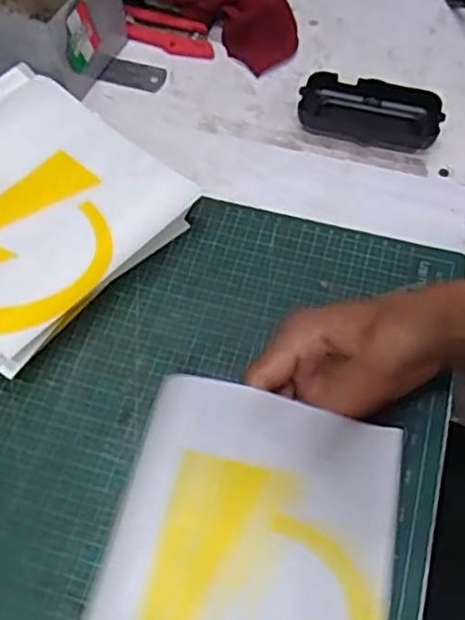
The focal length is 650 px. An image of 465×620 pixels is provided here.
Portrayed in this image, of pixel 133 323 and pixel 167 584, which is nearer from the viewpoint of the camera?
pixel 167 584

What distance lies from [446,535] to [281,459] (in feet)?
0.713

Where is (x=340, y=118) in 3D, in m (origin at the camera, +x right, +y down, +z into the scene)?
(0.090, -0.159, 0.538)

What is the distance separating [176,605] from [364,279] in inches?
10.21

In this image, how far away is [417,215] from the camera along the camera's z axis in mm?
501

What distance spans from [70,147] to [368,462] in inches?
12.80

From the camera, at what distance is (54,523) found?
393 mm

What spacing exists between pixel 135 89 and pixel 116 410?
0.303 metres

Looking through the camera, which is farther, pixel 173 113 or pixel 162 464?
pixel 173 113

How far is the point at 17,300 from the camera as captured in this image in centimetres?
44.3

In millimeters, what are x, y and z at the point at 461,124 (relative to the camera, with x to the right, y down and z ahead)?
(195, -158, 551)

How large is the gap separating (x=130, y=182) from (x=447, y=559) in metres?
0.359

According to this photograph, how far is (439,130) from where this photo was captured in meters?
0.514

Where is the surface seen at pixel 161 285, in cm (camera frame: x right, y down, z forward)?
(-5.2, -1.8, 47.1)

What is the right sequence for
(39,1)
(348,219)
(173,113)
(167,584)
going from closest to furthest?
(167,584) < (348,219) < (173,113) < (39,1)

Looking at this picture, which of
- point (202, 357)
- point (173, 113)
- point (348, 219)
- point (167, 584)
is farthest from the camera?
point (173, 113)

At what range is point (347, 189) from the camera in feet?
1.689

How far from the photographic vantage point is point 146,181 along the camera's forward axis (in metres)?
0.476

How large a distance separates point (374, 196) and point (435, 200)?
48 mm

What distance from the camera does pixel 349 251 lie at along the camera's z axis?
1.586 ft

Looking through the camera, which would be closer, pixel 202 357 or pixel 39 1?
pixel 202 357

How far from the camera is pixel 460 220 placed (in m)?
0.498

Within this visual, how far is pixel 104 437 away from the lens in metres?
0.417
